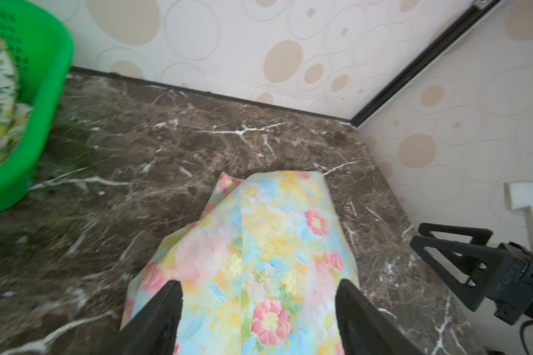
I want to point straight at the green basket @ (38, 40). In my camera view, up or down?
Answer: up
How much reach is still needed along the approach axis to get level with the green basket? Round it.
Answer: 24 cm
Where does the green basket sit, left or right, with respect to the gripper?
Answer: left
